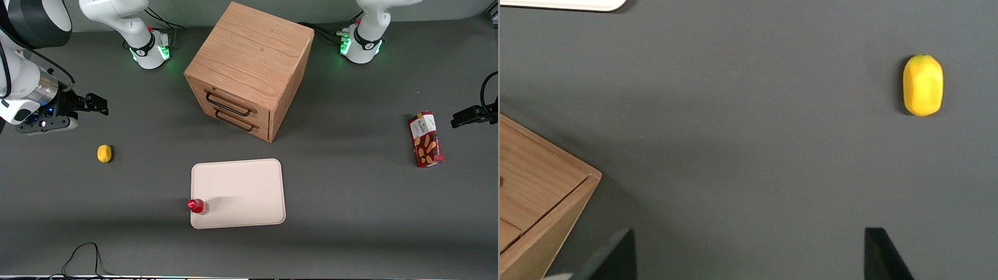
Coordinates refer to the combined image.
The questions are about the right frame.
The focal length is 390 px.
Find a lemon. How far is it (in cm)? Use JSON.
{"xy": [923, 84], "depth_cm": 48.7}
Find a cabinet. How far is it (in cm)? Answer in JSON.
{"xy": [513, 204], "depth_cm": 43.5}
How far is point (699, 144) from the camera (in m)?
0.56
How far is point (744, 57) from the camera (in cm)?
52.8
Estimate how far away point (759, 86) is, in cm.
53.8
